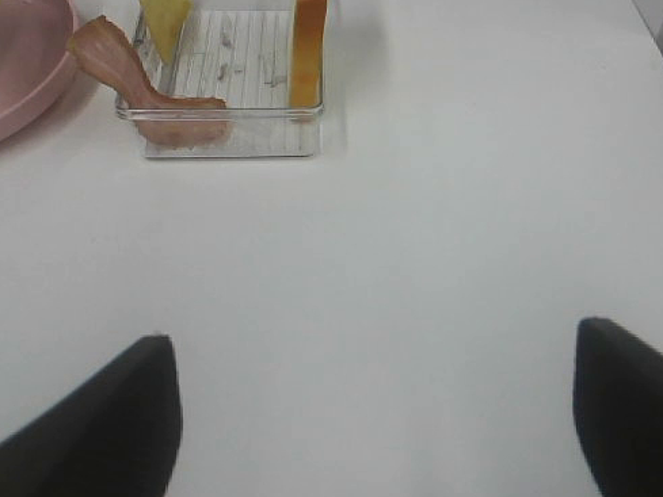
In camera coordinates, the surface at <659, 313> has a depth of thirty-nine centimetres.
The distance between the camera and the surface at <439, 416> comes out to thirty-six centimetres.
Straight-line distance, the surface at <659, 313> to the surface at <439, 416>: fifteen centimetres.
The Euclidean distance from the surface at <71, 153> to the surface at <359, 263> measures twenty-two centimetres.
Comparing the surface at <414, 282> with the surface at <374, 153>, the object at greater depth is the surface at <374, 153>.
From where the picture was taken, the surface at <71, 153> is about forty-seven centimetres away.
